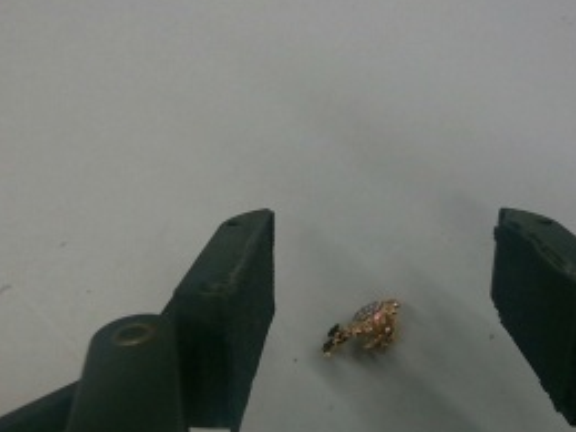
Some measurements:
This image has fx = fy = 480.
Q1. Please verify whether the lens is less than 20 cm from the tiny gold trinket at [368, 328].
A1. Yep

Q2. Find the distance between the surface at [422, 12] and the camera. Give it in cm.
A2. Around 15.9 cm

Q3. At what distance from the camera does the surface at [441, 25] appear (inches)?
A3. Around 6.1 in

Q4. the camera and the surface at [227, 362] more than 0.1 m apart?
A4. Nope

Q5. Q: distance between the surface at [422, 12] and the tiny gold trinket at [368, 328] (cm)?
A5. Around 11.0 cm

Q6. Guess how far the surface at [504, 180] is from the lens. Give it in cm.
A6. Around 13.2 cm

